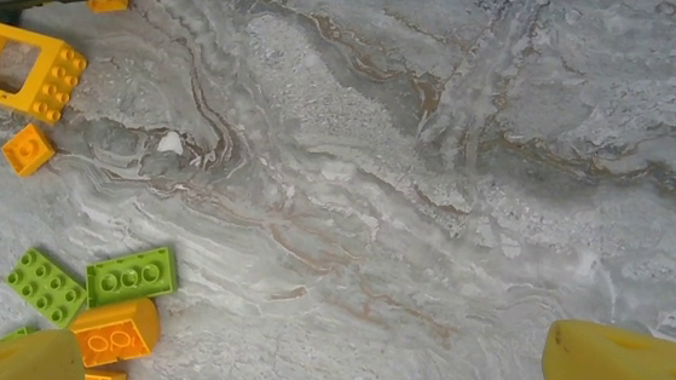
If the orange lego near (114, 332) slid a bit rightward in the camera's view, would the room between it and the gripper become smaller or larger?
smaller
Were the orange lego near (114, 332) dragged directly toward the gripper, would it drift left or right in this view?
right
